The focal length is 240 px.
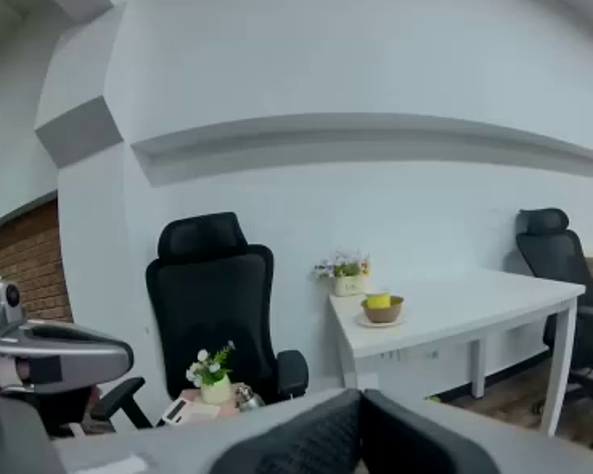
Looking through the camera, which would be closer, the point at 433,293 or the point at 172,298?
the point at 433,293

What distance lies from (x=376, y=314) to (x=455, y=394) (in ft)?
3.599

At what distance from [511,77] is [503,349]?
162.3cm

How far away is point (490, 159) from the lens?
1.023 m

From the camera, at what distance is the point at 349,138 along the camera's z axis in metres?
1.051

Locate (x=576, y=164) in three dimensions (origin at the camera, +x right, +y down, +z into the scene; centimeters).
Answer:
(190.5, -62.3, 99.2)

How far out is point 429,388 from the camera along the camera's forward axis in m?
1.015

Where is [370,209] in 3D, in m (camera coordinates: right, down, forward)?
(0.321, -0.127, 1.041)

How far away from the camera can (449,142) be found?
1.035m

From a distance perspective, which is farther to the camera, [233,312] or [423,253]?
[423,253]

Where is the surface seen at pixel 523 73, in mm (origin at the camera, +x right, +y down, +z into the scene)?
(1205, -1030, 892)

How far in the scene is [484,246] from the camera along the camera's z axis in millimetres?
1013

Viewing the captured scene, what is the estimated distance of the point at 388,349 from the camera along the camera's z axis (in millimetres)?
435

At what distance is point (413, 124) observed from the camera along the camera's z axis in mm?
979

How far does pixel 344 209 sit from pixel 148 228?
84.5cm

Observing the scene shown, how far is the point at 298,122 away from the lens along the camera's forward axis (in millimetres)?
984

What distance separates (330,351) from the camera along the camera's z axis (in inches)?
40.27

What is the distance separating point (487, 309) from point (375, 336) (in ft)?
1.060

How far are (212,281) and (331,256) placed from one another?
47.3 centimetres

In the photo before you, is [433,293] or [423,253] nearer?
[433,293]

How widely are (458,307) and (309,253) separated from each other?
25.43 inches
